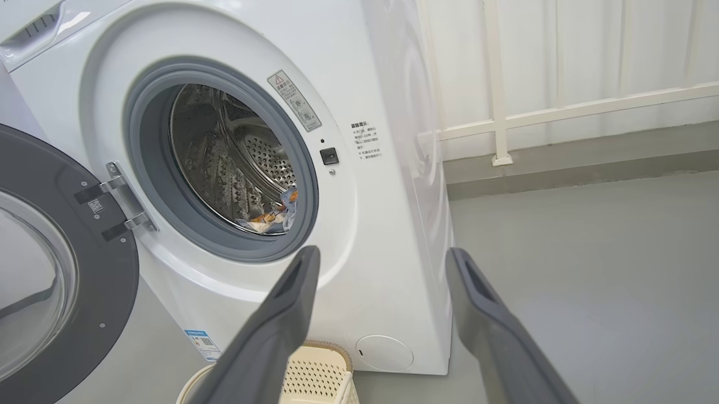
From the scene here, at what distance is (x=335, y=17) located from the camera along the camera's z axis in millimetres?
325

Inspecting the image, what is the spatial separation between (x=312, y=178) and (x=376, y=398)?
1.348ft

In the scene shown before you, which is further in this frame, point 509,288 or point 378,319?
point 509,288

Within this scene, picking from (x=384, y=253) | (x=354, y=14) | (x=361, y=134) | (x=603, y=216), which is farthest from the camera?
(x=603, y=216)

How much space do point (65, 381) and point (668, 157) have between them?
150.6 cm

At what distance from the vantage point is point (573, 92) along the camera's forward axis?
3.263 feet

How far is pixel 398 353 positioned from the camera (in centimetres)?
53.3

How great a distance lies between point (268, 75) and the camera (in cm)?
38.9

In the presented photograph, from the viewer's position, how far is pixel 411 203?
0.416 meters

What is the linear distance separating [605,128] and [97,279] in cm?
146.8

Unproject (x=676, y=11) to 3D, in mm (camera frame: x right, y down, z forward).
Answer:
(906, -548, 823)

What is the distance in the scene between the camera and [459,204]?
1.117 metres

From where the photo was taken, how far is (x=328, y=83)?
358mm

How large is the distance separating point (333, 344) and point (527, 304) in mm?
409

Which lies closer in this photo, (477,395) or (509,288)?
(477,395)

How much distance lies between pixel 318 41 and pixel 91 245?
47.4 cm

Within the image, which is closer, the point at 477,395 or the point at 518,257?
the point at 477,395

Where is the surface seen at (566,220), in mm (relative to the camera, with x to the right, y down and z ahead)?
(584, 53, 863)

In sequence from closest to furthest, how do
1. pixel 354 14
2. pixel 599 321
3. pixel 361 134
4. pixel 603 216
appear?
pixel 354 14 → pixel 361 134 → pixel 599 321 → pixel 603 216

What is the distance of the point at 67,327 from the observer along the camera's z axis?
0.484 meters

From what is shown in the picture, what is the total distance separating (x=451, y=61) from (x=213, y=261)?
924 mm

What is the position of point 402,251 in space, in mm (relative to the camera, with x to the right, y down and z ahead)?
(60, 68, 435)

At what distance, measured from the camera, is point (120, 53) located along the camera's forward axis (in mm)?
427
